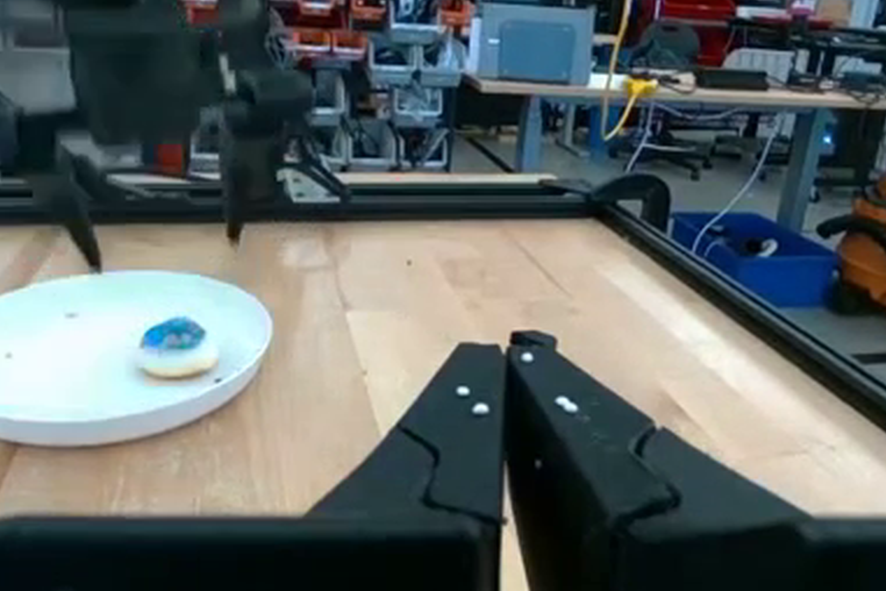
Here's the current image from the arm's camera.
<question>remaining TCP advance to the larger blue donut at pixel 177,333?</question>
<answer>approximately 30.9 centimetres</answer>
<question>What direction, left or right, puts the gripper in line with the larger blue donut at pixel 177,333?</question>
<answer>left</answer>
